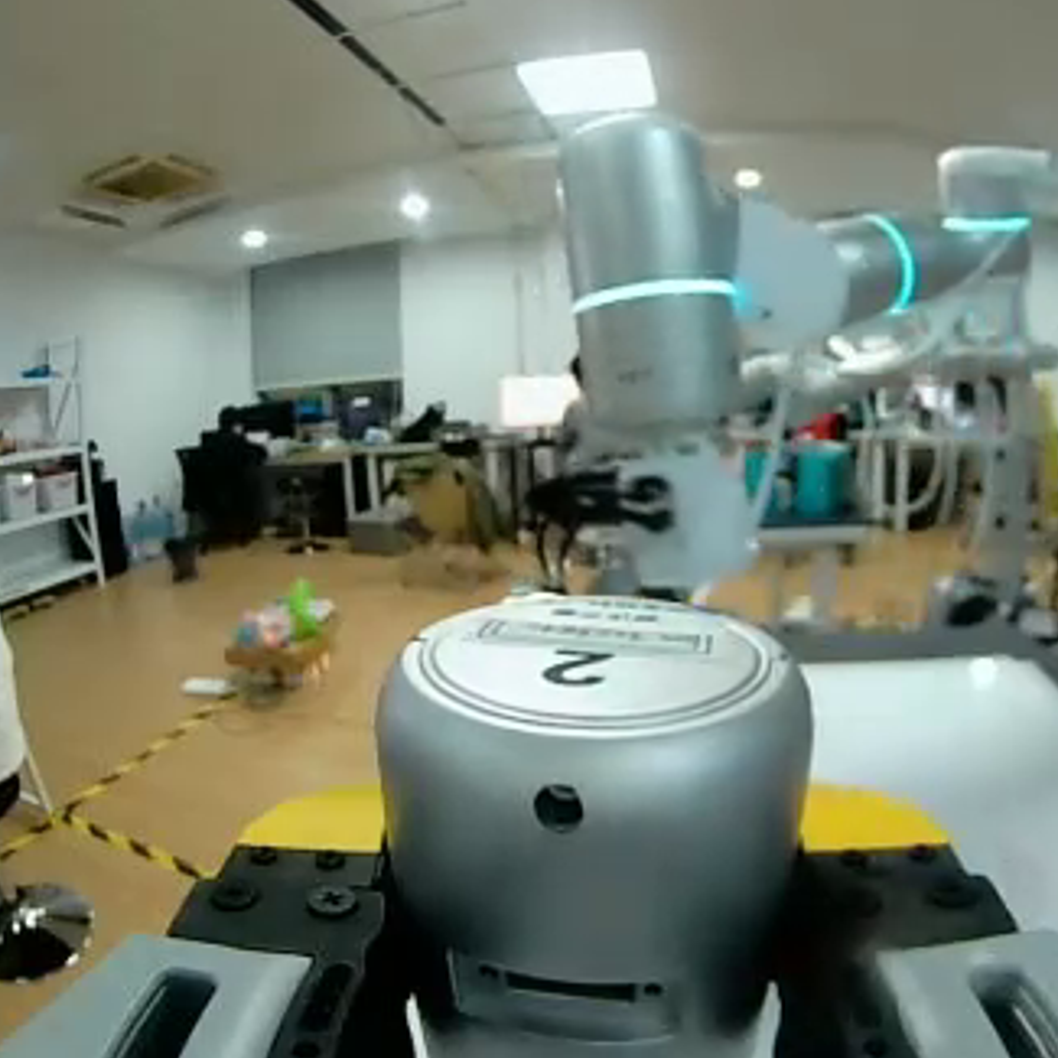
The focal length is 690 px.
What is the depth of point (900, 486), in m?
4.551
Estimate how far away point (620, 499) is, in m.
0.394
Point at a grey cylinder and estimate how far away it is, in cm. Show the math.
Position in the image: (649, 222)
Endpoints: (569, 278), (735, 265)
Apparent size = √((735 - 569)² + (278 - 265)²) = 167 px
Real size ≈ 9.8 cm
Distance from the camera = focal length × real size / apparent size = 690 × 9.8 / 167 = 40.5 cm
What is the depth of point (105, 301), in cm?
403.2
